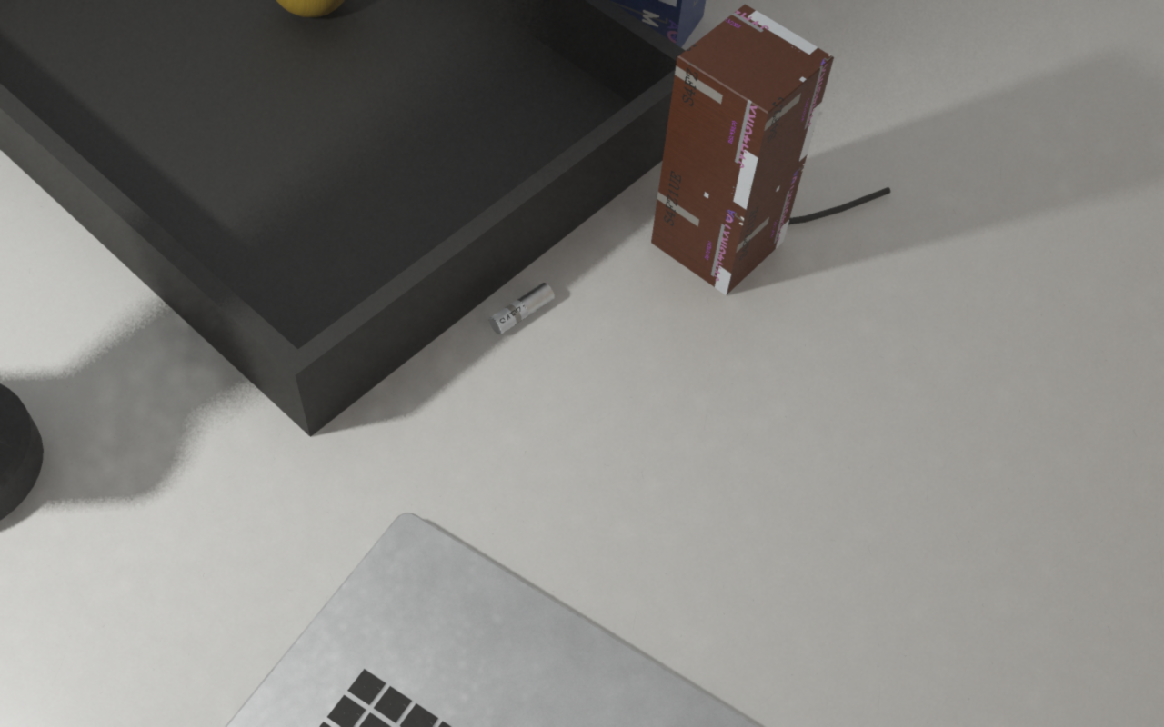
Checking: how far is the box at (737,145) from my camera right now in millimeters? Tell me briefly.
The box at (737,145) sits about 834mm away.
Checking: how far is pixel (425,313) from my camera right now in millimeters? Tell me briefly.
Pixel (425,313) sits about 881mm away.
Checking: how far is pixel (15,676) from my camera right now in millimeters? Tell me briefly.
Pixel (15,676) sits about 764mm away.
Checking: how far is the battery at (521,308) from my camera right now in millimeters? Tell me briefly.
The battery at (521,308) sits about 917mm away.
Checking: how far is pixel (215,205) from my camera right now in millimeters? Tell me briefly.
Pixel (215,205) sits about 970mm away.
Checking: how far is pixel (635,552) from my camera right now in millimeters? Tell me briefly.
Pixel (635,552) sits about 828mm away.
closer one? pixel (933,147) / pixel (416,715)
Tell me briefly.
Pixel (416,715) is nearer.
